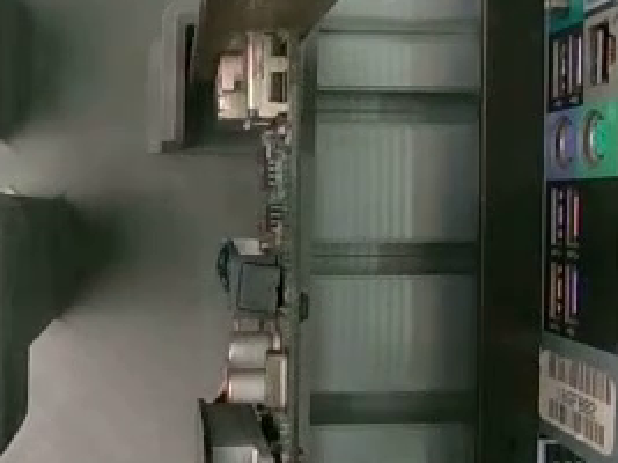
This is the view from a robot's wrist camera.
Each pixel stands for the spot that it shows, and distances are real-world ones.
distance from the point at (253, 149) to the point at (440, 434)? ~0.090 m
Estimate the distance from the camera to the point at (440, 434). ~0.245 m
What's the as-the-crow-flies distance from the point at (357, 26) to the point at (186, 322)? ~0.088 m
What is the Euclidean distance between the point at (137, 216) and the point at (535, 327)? ~0.103 m
